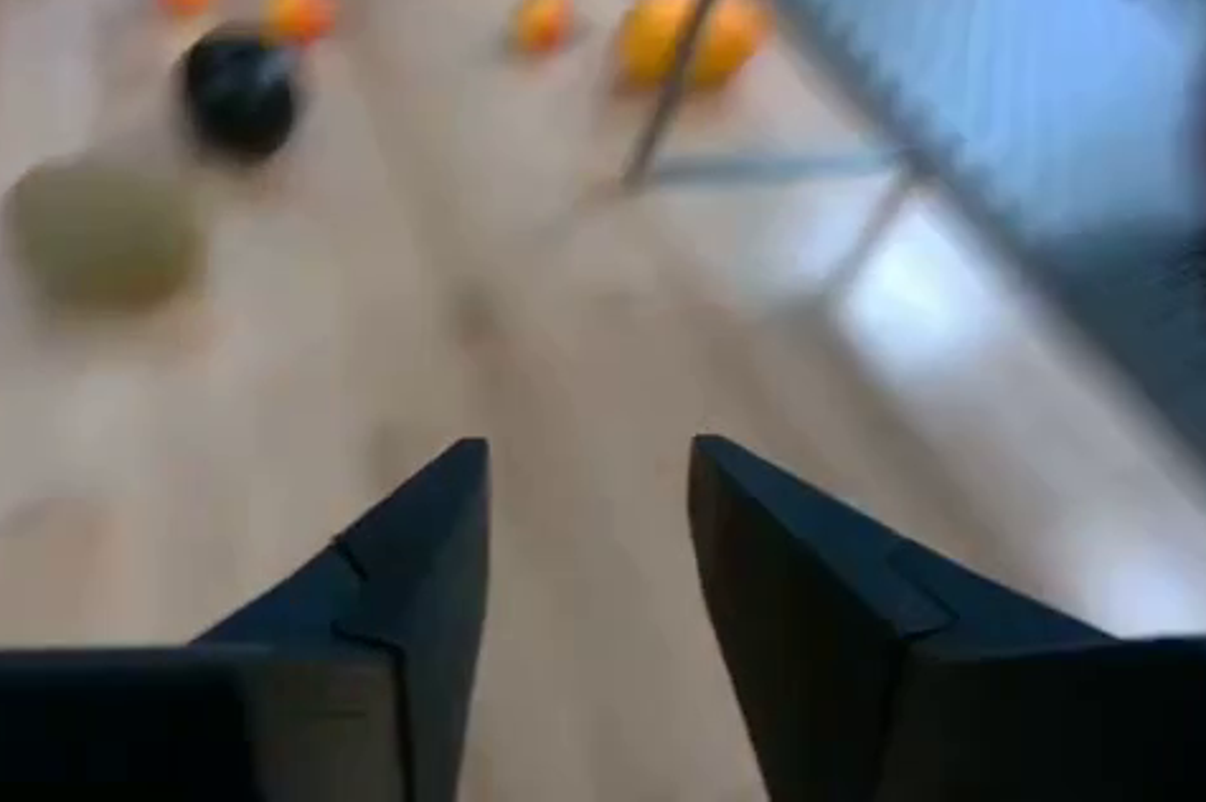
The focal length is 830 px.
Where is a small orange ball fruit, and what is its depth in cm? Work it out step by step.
Location: (298, 11)
Opposite edges: (265, 10), (336, 10)
Size in pixels = 336 − 265 = 71 px
Actual size ≈ 3.9 cm
Depth = focal length × actual size / size in pixels = 830 × 3.9 / 71 = 45.6 cm
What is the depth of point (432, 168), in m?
0.420
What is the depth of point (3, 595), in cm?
25.1
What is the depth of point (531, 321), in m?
0.366
